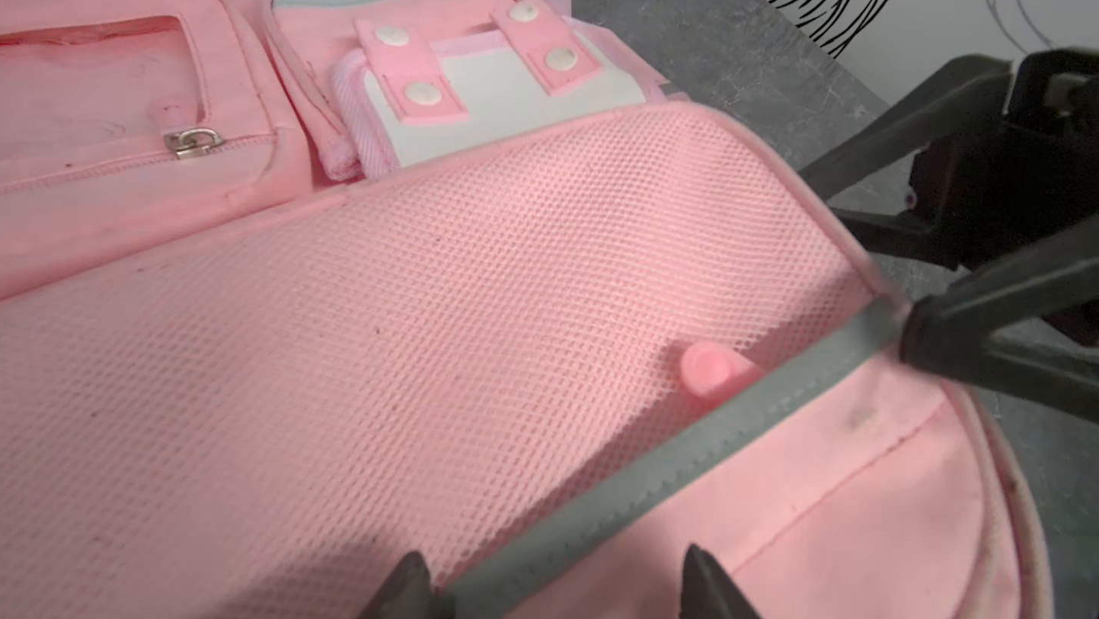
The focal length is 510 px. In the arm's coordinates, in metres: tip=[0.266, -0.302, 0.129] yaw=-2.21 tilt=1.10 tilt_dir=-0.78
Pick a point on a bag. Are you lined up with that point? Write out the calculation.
Bag: at (150, 469)
Where the gripper would land, going straight down: (545, 581)
Error right in the picture: about -0.076 m
Error up in the picture: about 0.016 m
Picture right, in the arm's axes = (cos(yaw), sin(yaw)) = (cos(-2.21), sin(-2.21)) = (-0.597, -0.803)
Picture up, in the arm's axes = (-sin(yaw), cos(yaw)) = (0.803, -0.597)
Move = error right * picture right + error up * picture up = -0.076 * (-0.597, -0.803) + 0.016 * (0.803, -0.597) = (0.058, 0.051) m
Target = tip + move = (0.266, -0.302) + (0.058, 0.051) = (0.324, -0.251) m
Distance to move = sqrt(0.058^2 + 0.051^2) = 0.077 m
Lined up (within 0.02 m)? 0.077 >= 0.02, so no
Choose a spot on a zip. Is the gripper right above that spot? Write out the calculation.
Zip: at (241, 142)
Where the gripper would land, going straight down: (545, 581)
Error right in the picture: about -0.097 m
Error up in the picture: about 0.119 m
Picture right, in the arm's axes = (cos(yaw), sin(yaw)) = (cos(-2.21), sin(-2.21)) = (-0.597, -0.803)
Picture up, in the arm's axes = (-sin(yaw), cos(yaw)) = (0.803, -0.597)
Move = error right * picture right + error up * picture up = -0.097 * (-0.597, -0.803) + 0.119 * (0.803, -0.597) = (0.153, 0.007) m
Target = tip + move = (0.266, -0.302) + (0.153, 0.007) = (0.419, -0.295) m
Distance to move = sqrt(0.153^2 + 0.007^2) = 0.153 m
Lined up (within 0.02 m)? 0.153 >= 0.02, so no
